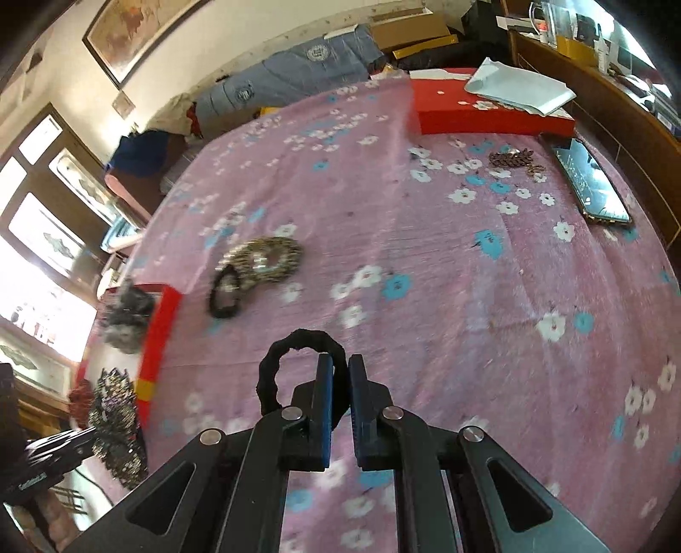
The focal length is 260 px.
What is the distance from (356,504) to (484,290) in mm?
179

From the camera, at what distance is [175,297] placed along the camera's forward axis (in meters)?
0.293

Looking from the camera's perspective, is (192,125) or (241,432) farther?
(192,125)

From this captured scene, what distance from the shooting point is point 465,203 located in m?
0.216

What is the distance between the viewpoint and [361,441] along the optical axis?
0.228 feet

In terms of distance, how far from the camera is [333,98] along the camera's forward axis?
44.8cm

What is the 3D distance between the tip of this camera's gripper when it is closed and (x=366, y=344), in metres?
0.063

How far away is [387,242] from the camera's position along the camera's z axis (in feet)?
0.741

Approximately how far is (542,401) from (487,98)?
365mm

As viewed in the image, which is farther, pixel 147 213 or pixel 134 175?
pixel 147 213

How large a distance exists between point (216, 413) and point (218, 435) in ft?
0.553

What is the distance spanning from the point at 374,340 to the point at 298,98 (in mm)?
1603

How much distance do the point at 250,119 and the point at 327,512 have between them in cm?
188.5

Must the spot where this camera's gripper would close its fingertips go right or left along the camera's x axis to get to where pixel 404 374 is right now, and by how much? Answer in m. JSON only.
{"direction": "right", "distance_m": 0.045}

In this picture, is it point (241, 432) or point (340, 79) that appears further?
point (340, 79)

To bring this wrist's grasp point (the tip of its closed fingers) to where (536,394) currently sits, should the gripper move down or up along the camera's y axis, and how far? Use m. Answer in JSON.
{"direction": "down", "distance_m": 0.031}

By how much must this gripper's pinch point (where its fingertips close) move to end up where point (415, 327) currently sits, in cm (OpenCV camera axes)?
(5.6, -1.2, 5.3)

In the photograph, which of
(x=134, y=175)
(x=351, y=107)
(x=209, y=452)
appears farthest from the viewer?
(x=134, y=175)

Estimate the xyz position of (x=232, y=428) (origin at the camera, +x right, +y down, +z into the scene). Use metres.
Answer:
(-0.089, 0.116, 0.191)

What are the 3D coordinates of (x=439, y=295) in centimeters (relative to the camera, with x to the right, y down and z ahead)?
(7.7, 0.2, 18.6)

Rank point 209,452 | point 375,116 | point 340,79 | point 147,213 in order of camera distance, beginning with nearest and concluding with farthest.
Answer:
point 209,452 → point 375,116 → point 340,79 → point 147,213

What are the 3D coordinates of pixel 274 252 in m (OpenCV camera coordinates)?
(-0.064, -0.043, 0.264)

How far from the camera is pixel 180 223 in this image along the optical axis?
1.356ft

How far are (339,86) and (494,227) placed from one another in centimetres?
144.2

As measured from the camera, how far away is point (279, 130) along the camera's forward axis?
459mm

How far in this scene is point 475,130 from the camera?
0.258 meters

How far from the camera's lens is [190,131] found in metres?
1.537
